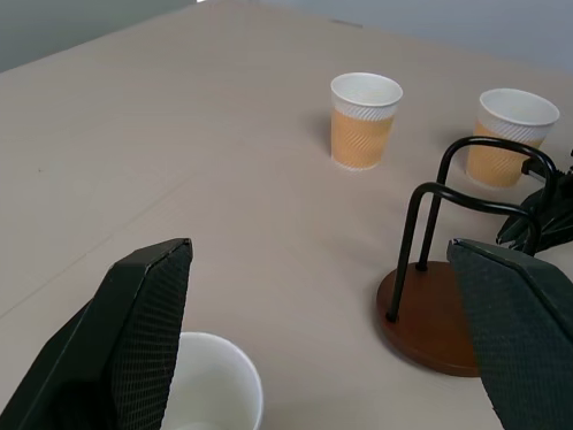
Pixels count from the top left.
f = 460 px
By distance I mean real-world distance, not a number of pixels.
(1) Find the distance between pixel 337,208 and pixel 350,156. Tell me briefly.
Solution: Roughly 7 cm in a straight line.
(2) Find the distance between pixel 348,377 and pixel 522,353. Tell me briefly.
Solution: Roughly 23 cm in a straight line.
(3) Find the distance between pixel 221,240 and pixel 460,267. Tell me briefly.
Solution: Roughly 29 cm in a straight line.
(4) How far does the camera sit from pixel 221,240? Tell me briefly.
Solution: The camera is 38 cm from pixel 221,240.
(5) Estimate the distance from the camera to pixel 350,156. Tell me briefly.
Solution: 45 cm or so.
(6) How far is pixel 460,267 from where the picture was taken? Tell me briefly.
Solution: Pixel 460,267 sits about 10 cm away.
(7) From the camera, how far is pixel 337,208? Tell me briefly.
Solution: Maybe 42 cm.
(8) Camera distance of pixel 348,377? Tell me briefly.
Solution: It's roughly 29 cm from the lens.
